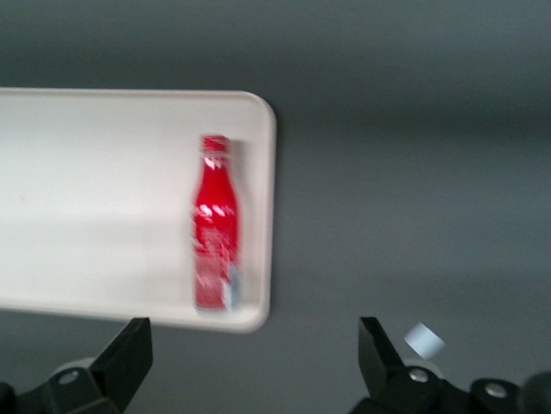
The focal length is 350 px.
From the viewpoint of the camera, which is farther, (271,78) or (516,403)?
(271,78)

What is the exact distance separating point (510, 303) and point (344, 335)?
0.189 meters

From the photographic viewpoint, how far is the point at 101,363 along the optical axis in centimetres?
10.8

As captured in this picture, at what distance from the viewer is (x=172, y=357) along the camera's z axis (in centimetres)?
43.3

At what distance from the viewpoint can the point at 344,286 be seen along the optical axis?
1.343 feet

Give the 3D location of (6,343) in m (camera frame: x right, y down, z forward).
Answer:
(-0.344, 0.174, 0.447)

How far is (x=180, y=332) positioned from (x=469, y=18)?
0.483m

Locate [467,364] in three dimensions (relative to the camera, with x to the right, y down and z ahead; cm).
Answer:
(22.1, 18.2, 40.7)

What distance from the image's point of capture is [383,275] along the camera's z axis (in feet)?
1.326

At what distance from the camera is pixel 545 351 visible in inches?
15.66

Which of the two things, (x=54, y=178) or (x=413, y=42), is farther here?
(x=54, y=178)

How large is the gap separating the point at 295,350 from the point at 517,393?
0.357m

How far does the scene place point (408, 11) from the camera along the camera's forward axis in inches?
14.85

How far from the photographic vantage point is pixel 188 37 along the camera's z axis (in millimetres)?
397

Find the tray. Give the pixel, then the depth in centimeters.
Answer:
[87, 193], 42.1 centimeters

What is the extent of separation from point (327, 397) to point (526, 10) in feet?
1.582

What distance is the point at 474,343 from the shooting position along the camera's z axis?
0.404m
